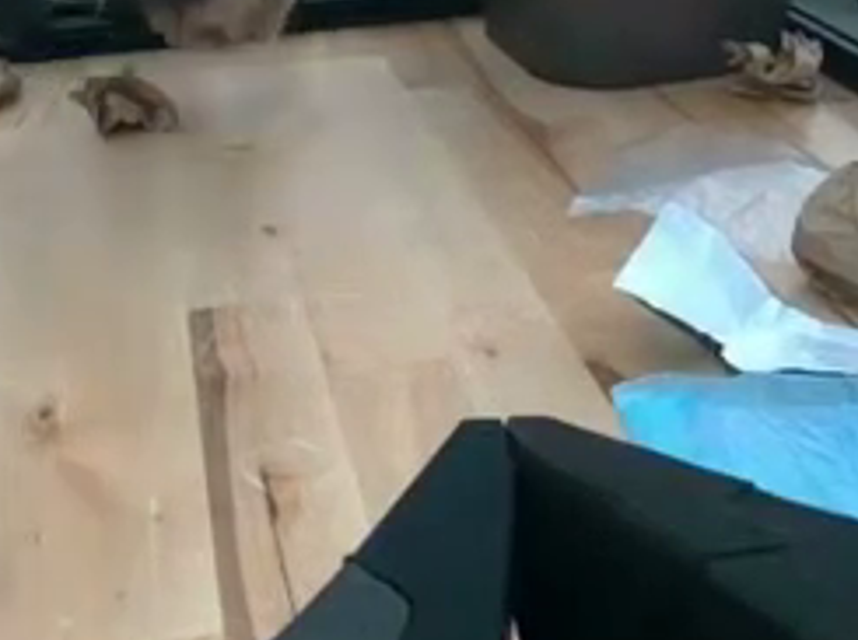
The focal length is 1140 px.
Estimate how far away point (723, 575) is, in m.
0.061
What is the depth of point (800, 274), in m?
0.443
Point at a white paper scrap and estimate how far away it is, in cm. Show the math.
Location: (688, 274)
Edges: (643, 246), (849, 373)
Size in pixels = sqrt((849 - 643)**2 + (373 - 246)**2) = 242 px
Actual size ~ 8.6 cm
Depth = focal length * actual size / size in pixels = 1140 * 8.6 / 242 = 40.5 cm
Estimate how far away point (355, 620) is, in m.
0.068
